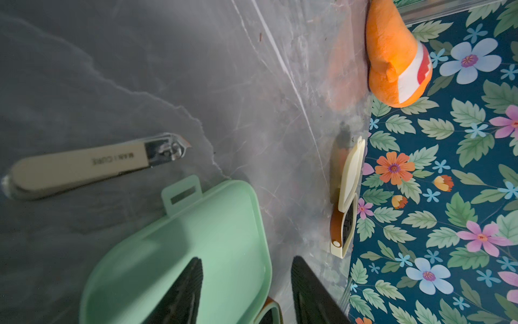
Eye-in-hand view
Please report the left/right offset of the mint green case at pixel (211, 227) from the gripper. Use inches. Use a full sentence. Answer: Laterally, the mint green case at pixel (211, 227) lies away from the gripper tips by 1 inch to the left.
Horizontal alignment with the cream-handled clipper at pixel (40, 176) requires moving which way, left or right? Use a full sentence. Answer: In the photo, the cream-handled clipper at pixel (40, 176) is found to the left of the gripper.
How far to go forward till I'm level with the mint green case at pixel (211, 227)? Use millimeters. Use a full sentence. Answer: Measured along the approach axis, the fingertips are short of the mint green case at pixel (211, 227) by 27 millimeters.
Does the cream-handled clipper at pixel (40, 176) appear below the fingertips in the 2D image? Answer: No.
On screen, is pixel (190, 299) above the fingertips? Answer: No.
